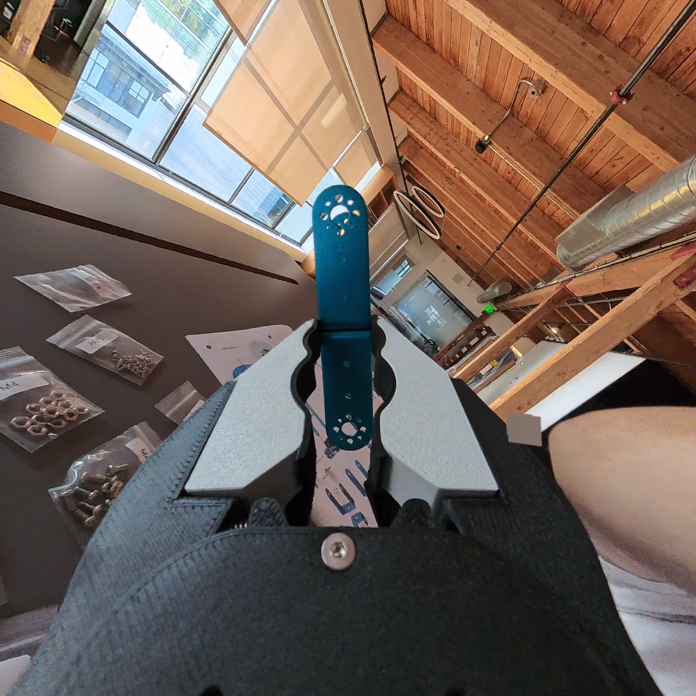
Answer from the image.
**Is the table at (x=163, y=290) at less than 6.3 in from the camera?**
no

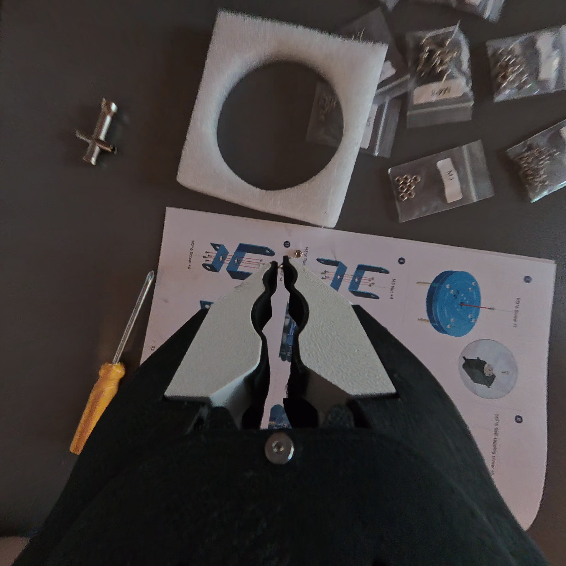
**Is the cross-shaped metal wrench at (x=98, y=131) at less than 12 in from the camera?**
yes

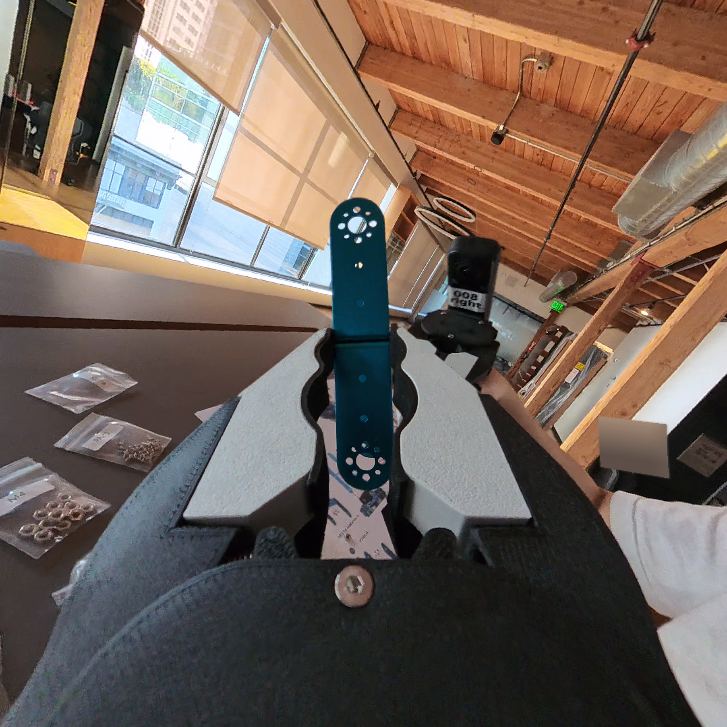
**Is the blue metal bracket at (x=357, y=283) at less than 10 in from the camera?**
yes

